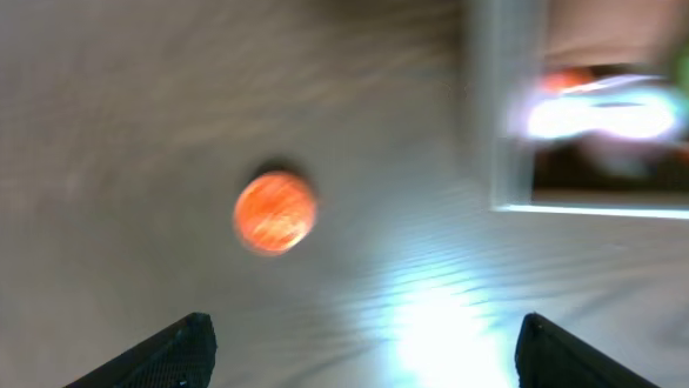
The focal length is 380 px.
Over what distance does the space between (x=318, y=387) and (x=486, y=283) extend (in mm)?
156

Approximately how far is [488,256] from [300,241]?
13.7 cm

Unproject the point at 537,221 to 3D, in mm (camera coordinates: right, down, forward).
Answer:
(134, 19, 259)

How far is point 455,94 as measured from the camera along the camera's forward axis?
0.835ft

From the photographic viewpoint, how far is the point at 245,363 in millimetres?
310

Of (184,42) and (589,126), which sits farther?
(184,42)

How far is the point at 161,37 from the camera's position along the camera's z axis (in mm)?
278

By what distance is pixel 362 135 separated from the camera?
0.878 feet

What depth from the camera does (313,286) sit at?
291 millimetres

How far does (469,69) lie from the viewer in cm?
25.1

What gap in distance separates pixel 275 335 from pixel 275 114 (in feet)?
0.560

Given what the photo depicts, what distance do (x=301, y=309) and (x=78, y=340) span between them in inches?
7.92

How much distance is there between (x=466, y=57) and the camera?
25.0 centimetres

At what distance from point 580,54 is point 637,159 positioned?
0.066m

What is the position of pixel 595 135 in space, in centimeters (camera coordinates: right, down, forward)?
(13.8, -3.2, 20.4)

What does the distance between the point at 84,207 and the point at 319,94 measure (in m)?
0.210

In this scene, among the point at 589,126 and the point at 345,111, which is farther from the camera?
the point at 345,111

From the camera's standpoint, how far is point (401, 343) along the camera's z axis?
0.287 metres

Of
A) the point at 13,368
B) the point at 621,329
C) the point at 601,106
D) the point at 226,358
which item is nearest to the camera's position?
the point at 601,106

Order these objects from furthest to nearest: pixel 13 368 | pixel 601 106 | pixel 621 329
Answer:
1. pixel 13 368
2. pixel 621 329
3. pixel 601 106

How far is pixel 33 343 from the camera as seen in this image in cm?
33.7

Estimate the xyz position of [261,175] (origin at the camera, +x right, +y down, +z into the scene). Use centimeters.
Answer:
(-6.1, -1.3, 28.3)
